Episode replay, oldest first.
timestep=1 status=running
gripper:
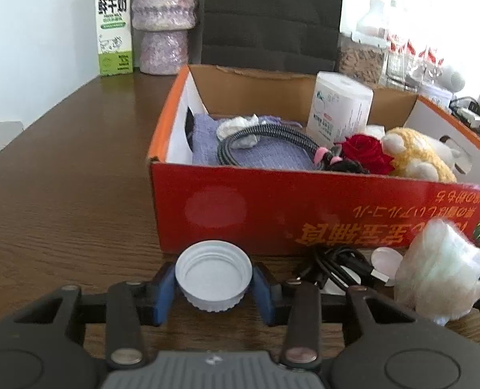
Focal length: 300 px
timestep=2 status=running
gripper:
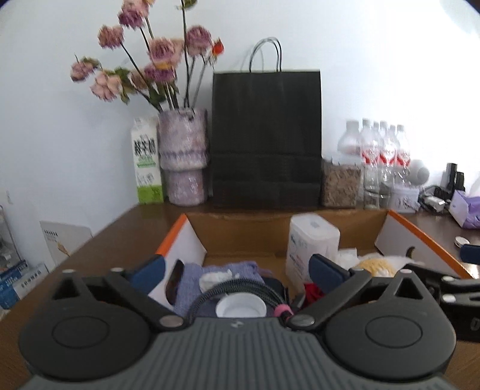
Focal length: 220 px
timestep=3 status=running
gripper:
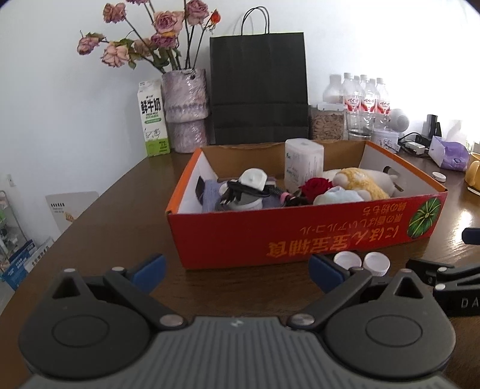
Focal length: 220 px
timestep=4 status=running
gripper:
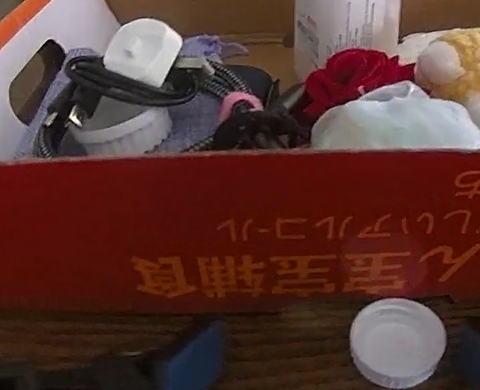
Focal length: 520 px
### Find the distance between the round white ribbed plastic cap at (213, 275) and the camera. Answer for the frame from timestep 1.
The depth is 14.2 cm.

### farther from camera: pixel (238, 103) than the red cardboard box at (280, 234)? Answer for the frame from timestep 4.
Yes

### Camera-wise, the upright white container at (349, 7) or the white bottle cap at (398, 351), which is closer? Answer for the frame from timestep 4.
The white bottle cap.

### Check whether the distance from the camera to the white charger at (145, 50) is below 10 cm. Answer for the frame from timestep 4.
No

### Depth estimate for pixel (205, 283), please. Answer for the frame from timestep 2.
It's about 21.6 cm away.

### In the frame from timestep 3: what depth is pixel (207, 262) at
Around 21.7 cm.

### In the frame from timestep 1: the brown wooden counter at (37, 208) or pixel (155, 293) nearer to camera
The closer one is pixel (155, 293).

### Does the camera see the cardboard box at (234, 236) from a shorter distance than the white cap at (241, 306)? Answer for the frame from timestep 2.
No

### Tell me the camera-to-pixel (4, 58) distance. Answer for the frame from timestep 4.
Depth: 22.1 cm.

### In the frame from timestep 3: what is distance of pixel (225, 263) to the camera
21.8 cm.

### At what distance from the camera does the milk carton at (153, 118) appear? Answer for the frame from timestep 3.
It's about 59.6 cm away.

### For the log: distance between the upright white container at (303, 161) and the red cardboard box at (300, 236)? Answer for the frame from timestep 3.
About 13.9 cm apart.

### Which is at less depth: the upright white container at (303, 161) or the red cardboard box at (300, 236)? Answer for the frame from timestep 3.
The red cardboard box is nearer the lens.

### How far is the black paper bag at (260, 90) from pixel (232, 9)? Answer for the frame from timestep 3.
It comes to 31.1 cm.

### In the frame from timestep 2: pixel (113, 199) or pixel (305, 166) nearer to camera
pixel (305, 166)

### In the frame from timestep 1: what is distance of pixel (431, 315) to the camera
Roughly 13.2 cm.

